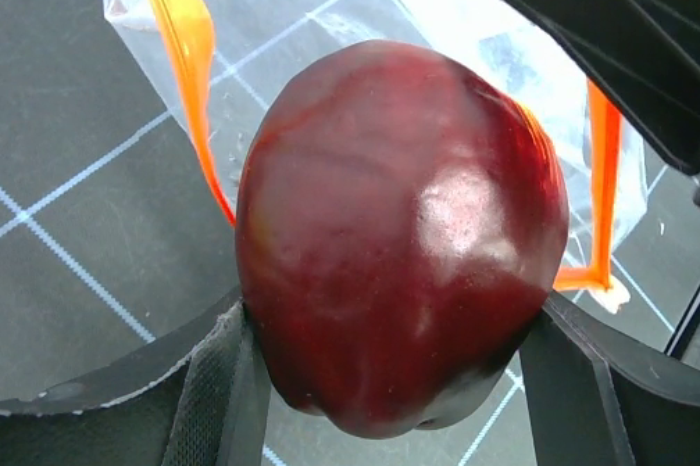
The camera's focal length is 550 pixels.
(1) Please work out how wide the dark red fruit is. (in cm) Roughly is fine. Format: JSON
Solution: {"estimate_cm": 7}
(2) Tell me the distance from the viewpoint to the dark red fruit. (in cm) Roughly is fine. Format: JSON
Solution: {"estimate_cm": 10}
